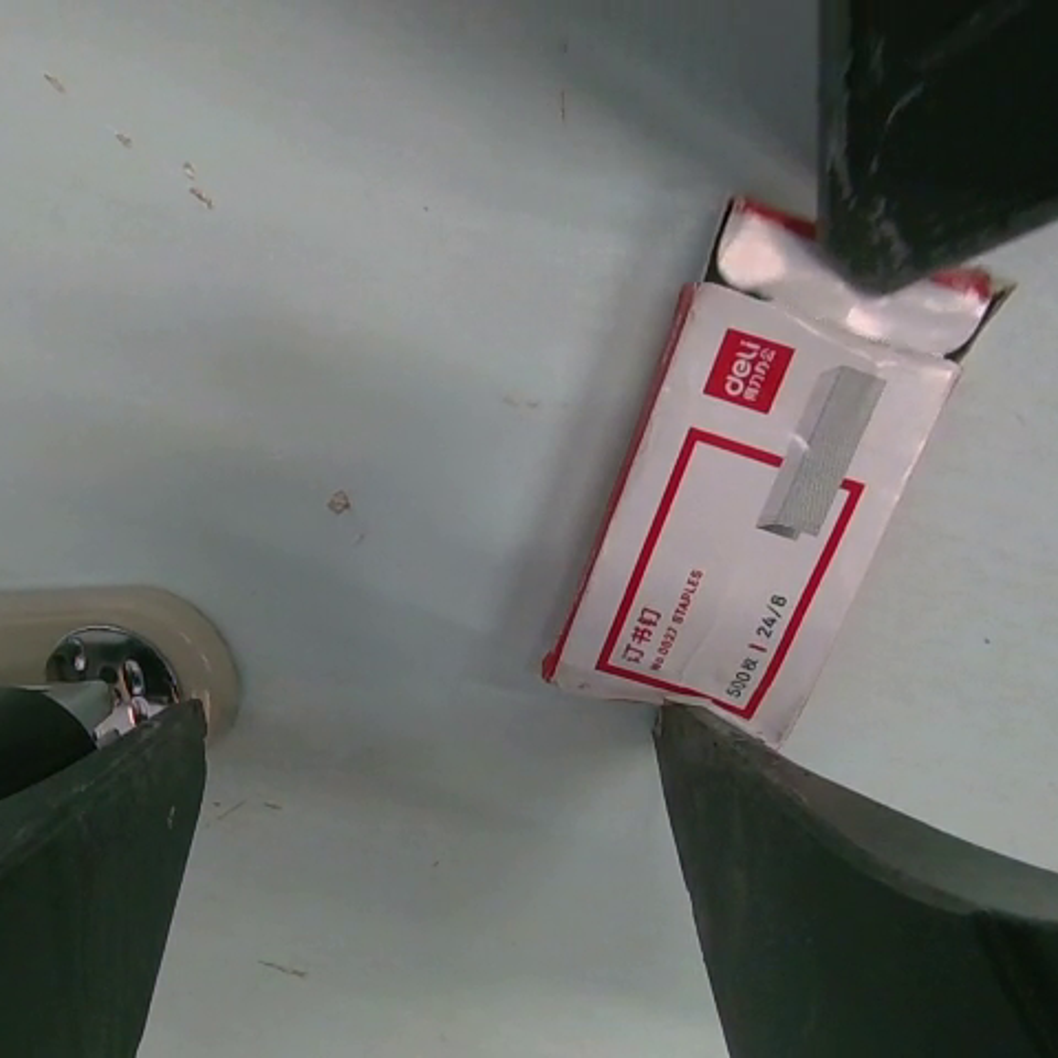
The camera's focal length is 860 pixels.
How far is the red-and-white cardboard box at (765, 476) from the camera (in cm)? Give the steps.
Actual size ≈ 3.9 cm
Opposite edges: (643, 416), (882, 534)
Size in pixels = sqrt((882 - 643)^2 + (534 - 416)^2) = 267 px
Depth = focal length * actual size / size in pixels = 860 * 3.9 / 267 = 12.6 cm
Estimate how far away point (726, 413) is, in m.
0.12
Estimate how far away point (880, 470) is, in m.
0.12
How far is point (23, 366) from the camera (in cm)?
15.5
